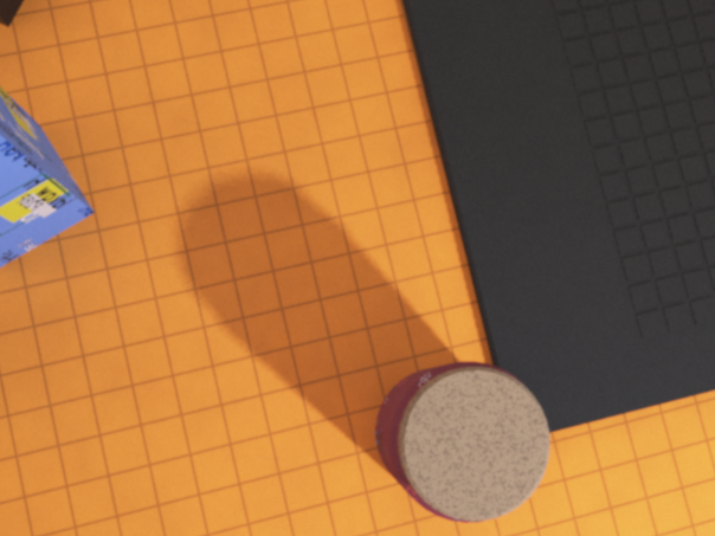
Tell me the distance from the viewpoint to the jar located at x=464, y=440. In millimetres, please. 429
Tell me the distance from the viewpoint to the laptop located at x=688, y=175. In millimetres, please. 584
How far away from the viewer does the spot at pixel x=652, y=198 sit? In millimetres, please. 581
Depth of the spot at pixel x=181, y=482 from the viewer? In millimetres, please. 554
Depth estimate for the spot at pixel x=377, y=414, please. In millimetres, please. 566
